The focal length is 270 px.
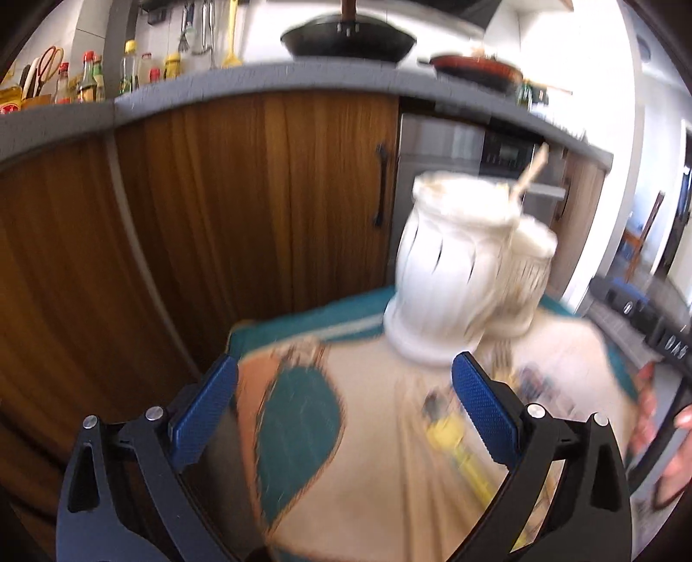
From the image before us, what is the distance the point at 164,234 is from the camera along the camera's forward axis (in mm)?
372

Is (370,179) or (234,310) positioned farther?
(234,310)

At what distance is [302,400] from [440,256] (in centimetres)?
15.3

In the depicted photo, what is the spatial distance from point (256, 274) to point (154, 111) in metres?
0.337

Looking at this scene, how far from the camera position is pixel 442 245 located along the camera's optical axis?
0.165 m

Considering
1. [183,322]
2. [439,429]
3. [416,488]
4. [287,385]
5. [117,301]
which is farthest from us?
[183,322]

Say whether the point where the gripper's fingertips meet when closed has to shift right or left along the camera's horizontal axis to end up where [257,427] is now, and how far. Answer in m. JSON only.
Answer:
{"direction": "left", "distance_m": 0.067}

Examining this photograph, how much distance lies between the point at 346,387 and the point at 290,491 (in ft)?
0.327

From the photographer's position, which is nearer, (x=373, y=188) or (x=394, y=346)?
(x=394, y=346)

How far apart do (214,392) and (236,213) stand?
371 mm

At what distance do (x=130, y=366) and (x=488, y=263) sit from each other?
1.497 ft

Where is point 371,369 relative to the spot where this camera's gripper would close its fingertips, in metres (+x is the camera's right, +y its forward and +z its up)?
(0.026, 0.099, -0.042)

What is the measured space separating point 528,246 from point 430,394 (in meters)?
0.155

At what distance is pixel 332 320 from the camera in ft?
0.903

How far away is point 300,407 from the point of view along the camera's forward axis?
195mm

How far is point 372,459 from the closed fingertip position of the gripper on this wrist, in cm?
10.1

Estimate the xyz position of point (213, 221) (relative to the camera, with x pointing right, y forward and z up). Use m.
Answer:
(-0.210, 0.391, 0.101)

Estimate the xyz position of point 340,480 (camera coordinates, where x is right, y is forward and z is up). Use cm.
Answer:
(-0.1, 14.9, -13.7)

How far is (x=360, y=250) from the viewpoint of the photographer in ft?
1.669

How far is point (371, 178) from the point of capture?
42.9 cm

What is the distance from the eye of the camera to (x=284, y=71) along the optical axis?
269 millimetres

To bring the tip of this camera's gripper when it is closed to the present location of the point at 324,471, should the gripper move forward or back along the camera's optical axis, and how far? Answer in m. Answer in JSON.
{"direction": "forward", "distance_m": 0.023}

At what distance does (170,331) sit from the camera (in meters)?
0.468

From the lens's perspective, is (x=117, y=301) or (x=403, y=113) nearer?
(x=117, y=301)

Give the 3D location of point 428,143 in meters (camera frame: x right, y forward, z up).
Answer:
(0.155, 0.415, 0.253)

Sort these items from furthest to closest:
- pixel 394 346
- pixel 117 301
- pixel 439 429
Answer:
pixel 117 301 > pixel 394 346 > pixel 439 429

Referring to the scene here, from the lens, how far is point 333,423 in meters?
0.186
